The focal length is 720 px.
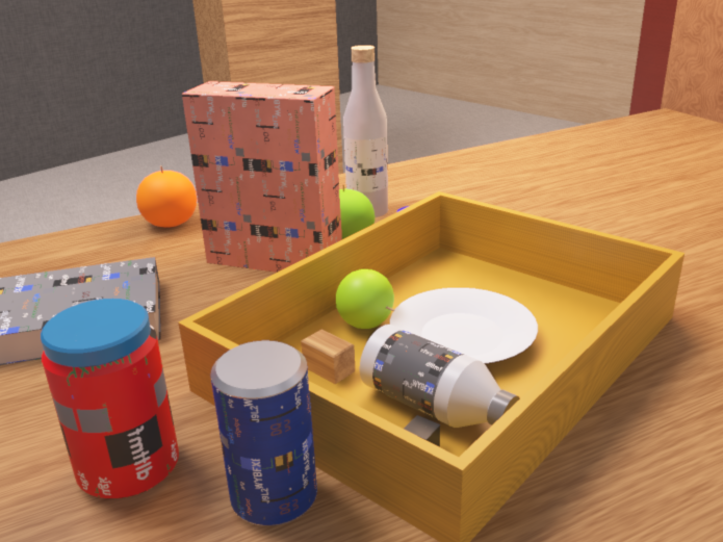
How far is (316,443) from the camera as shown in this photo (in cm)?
56.0

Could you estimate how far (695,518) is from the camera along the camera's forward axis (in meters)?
0.52

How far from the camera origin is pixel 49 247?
38.40 inches

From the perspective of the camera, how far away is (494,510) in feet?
1.71

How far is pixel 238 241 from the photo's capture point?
882 mm

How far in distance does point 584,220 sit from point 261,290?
20.14 inches

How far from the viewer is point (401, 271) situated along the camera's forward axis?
2.854 feet

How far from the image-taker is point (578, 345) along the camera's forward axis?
1.911 ft

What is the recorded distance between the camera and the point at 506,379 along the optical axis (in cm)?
66.6

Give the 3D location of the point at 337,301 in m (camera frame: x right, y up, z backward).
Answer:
(-0.025, -0.031, -0.736)

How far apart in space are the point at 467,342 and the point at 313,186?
9.87 inches

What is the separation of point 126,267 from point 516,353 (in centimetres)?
45.4

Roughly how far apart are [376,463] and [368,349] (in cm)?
13.0

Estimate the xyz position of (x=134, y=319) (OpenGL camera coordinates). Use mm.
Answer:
(-165, -36, -519)

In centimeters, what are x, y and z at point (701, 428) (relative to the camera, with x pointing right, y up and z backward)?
(28.3, -13.1, -60.2)

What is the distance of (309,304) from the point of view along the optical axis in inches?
29.76

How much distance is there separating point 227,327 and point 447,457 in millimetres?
281

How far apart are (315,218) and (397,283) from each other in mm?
122
